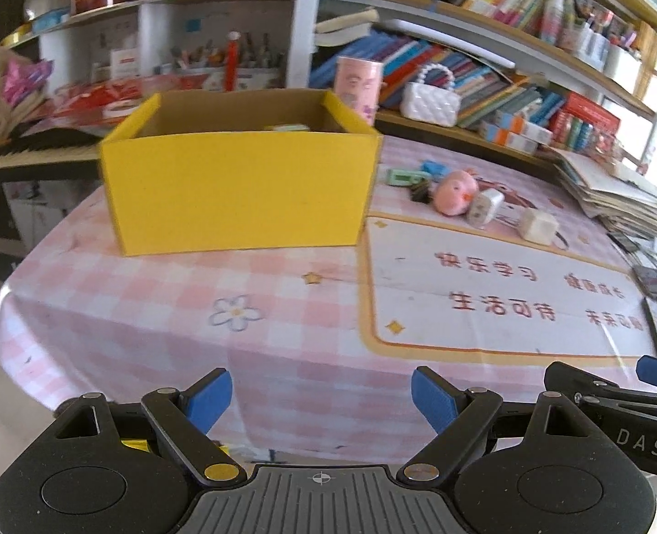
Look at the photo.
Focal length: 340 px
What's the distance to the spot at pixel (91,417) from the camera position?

Around 0.073 m

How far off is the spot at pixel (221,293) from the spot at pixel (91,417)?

Around 0.203 m

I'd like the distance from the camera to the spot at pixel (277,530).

Around 0.042 m

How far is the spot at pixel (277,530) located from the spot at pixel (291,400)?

Around 0.225 m

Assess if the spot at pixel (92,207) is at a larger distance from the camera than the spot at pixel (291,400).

Yes

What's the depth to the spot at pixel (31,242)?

Around 0.992 m

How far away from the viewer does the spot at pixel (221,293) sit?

Around 0.274 m

